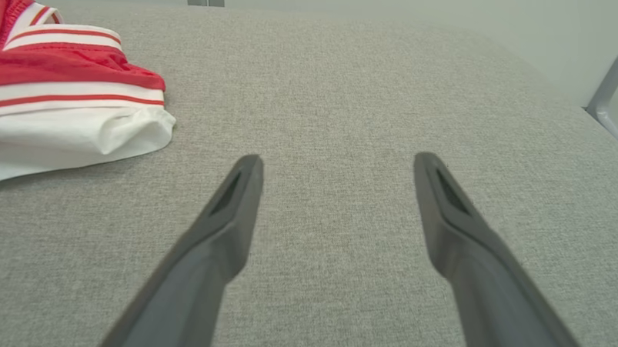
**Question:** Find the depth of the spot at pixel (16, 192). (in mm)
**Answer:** 214

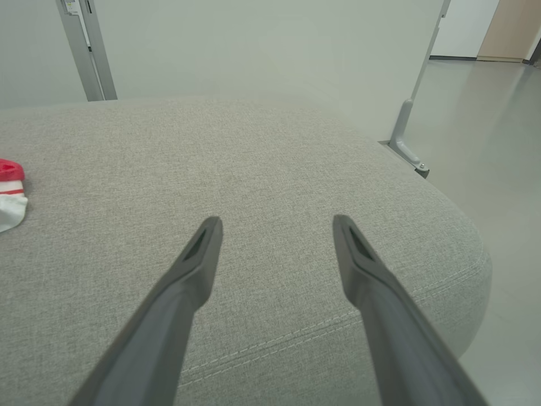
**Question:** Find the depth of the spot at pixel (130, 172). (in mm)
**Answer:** 279

